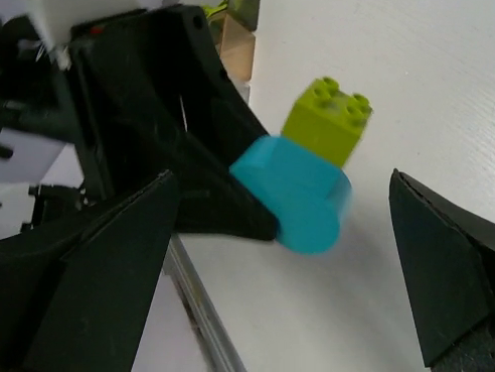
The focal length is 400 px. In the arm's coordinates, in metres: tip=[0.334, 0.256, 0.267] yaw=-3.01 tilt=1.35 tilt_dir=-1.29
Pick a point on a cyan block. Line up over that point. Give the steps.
Cyan block: pixel (298, 186)
Going straight down, the gripper lands at: (324, 197)
Offset right in the image: about -0.009 m
Offset up in the image: about 0.006 m
Image right, in the arm's axes = (cos(yaw), sin(yaw)) = (cos(-3.01), sin(-3.01)) = (-0.991, -0.131)
Image up, in the arm's axes = (-sin(yaw), cos(yaw)) = (0.131, -0.991)
Move = offset right * image right + offset up * image up = -0.009 * (-0.991, -0.131) + 0.006 * (0.131, -0.991) = (0.010, -0.005) m
New position = tip + move = (0.334, 0.256) + (0.010, -0.005) = (0.344, 0.251) m
Distance to move = sqrt(0.010^2 + (-0.005)^2) = 0.011 m
Lined up before moving (within 0.02 m)? 0.011 < 0.02, so yes
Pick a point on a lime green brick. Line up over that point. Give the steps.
Lime green brick: pixel (327, 119)
Going straight down, the gripper lands at: (324, 197)
Offset right in the image: about 0.015 m
Offset up in the image: about 0.025 m
Image right, in the arm's axes = (cos(yaw), sin(yaw)) = (cos(-3.01), sin(-3.01)) = (-0.991, -0.131)
Image up, in the arm's axes = (-sin(yaw), cos(yaw)) = (0.131, -0.991)
Move = offset right * image right + offset up * image up = 0.015 * (-0.991, -0.131) + 0.025 * (0.131, -0.991) = (-0.012, -0.027) m
New position = tip + move = (0.334, 0.256) + (-0.012, -0.027) = (0.322, 0.229) m
Distance to move = sqrt((-0.012)^2 + (-0.027)^2) = 0.030 m
Lined up before moving (within 0.02 m)? 0.030 >= 0.02, so no
